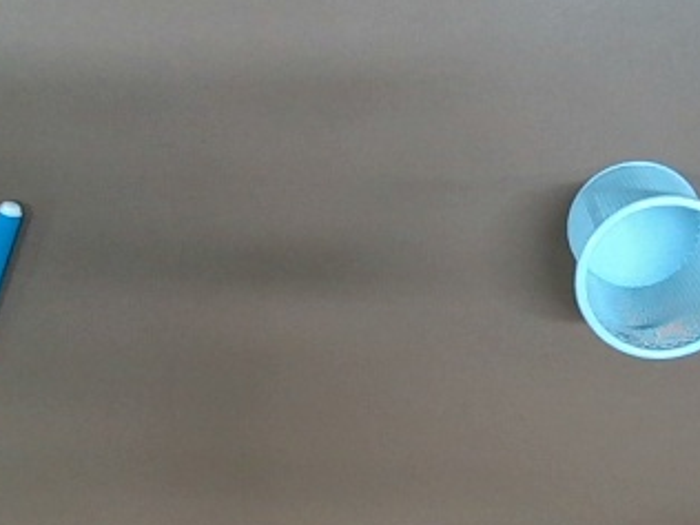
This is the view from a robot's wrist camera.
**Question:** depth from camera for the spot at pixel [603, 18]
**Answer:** 49.0 centimetres from the camera.

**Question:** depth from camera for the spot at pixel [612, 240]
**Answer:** 51.9 centimetres from the camera.

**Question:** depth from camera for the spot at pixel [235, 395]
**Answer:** 59.9 centimetres from the camera.

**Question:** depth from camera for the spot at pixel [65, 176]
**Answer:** 56.9 centimetres from the camera.

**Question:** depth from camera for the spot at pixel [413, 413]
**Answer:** 58.3 centimetres from the camera.

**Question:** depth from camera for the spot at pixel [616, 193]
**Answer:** 47.7 centimetres from the camera.

